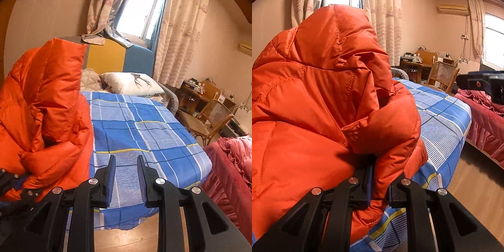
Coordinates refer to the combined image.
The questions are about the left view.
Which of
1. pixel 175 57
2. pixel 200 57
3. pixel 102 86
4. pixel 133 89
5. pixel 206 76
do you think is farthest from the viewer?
pixel 206 76

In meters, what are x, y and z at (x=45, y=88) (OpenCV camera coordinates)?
(-0.098, -0.046, 0.118)

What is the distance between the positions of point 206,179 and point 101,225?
69.1 centimetres

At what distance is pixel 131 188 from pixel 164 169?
111 millimetres

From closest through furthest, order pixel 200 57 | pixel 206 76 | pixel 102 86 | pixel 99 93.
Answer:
pixel 99 93, pixel 102 86, pixel 200 57, pixel 206 76

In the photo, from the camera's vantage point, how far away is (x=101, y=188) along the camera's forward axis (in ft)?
0.233

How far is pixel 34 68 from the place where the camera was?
11.1 cm

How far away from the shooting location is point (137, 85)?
86.6 cm

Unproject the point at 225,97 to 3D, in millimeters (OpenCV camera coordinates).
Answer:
(1726, -514, 1512)

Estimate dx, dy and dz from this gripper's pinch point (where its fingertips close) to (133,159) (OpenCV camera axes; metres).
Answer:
(0.016, 0.044, 0.170)

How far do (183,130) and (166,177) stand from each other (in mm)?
291

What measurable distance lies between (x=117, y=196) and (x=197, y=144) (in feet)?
1.279

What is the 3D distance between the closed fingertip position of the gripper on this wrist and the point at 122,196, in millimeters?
132

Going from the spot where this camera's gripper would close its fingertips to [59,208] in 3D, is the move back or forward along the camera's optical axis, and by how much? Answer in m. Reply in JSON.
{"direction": "back", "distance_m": 0.080}

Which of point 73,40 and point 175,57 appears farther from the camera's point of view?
point 175,57

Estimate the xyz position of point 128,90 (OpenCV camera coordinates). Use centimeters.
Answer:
(1.8, -24.7, 80.9)

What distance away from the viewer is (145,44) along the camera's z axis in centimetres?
126.4

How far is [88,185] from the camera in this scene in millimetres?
69

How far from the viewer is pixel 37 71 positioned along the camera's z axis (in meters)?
0.112

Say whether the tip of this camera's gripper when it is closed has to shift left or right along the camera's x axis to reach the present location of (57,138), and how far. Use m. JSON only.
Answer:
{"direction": "left", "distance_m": 0.086}

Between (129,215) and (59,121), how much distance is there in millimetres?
228

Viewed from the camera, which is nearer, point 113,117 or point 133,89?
point 113,117

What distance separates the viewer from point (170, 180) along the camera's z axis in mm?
265

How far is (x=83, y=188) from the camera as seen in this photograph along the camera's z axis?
6.5cm

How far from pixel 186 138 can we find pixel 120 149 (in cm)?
29.1

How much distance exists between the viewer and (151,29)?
114.0 cm
